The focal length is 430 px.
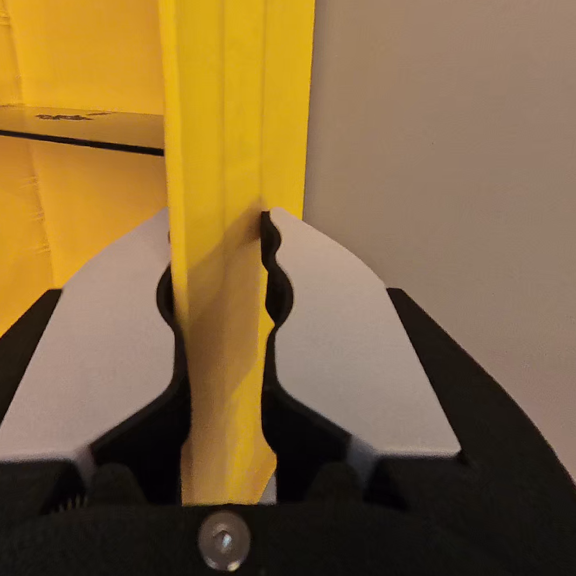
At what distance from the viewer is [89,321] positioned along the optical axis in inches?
3.26

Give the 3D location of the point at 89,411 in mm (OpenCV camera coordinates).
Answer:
(-32, 19, 68)

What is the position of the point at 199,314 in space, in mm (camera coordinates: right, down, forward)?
(-24, 6, 111)

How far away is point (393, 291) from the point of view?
3.88 inches

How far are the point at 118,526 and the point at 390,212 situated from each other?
150 mm

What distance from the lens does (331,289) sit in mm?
98

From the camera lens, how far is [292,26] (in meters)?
0.124

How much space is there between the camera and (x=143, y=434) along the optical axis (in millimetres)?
69

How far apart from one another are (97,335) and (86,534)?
0.037m

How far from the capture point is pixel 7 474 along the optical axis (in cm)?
5.9

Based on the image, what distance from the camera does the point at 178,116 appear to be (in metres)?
0.085

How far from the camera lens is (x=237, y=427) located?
15.8cm

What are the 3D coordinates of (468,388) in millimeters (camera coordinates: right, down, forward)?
(29, 16, 80)

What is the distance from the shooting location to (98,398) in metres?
0.070
